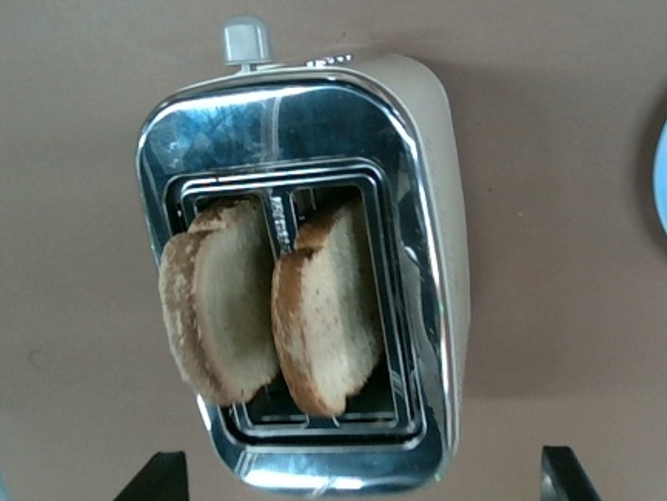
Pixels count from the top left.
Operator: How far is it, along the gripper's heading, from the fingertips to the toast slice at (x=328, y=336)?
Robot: roughly 11.5cm
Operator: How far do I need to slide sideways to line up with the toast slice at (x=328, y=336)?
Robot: 2.6cm to the left
